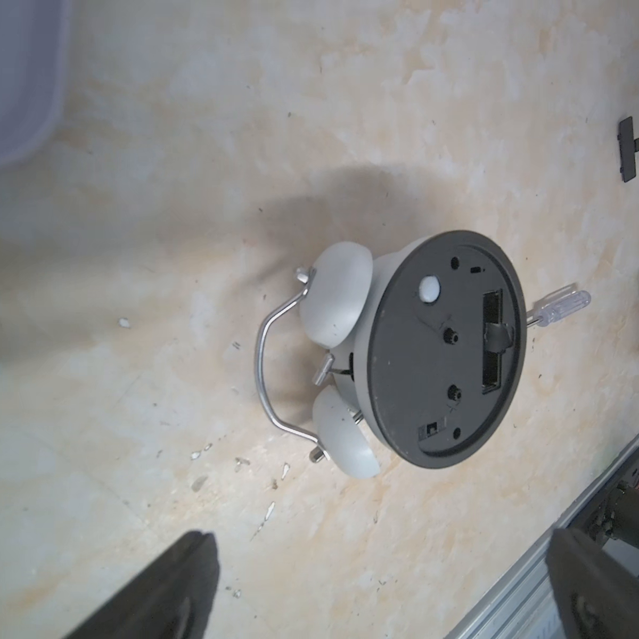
Prompt: With 0.2 meters more along my pointing direction, would I still be short of the alarm at (447, 354)?
Response: Nope

Prompt: How far in front of the tool tip does the screwdriver at (562, 304) sit along the gripper's pointing direction, ignoring sideways offset (metres)? Number only.
Response: 0.232

